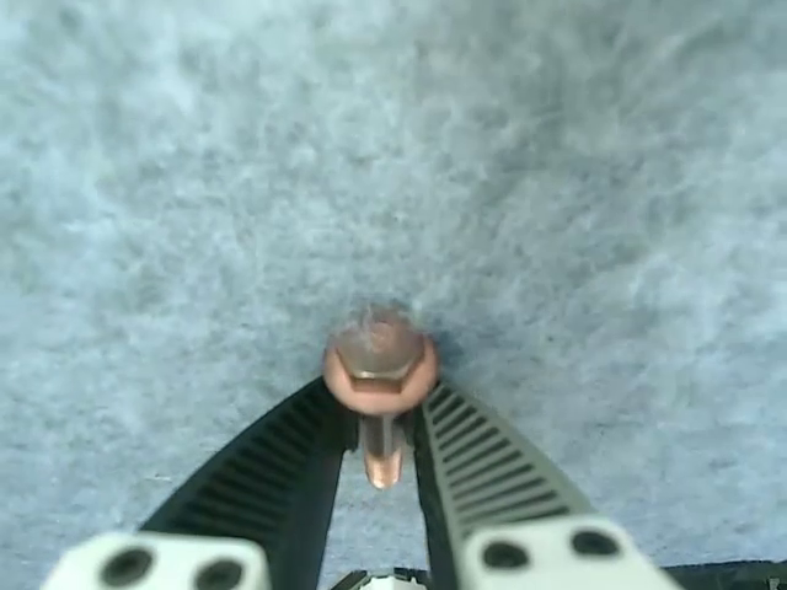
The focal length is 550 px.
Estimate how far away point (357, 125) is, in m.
0.075
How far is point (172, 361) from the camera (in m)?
0.117
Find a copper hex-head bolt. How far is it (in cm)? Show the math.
Pixel: (381, 361)
Edges: (352, 409), (437, 370)
Apparent size = √((437 - 352)² + (409 - 370)²) = 94 px
True size ≈ 1.8 cm
Depth = focal length × true size / apparent size = 550 × 1.8 / 94 = 10.5 cm
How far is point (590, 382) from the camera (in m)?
0.125
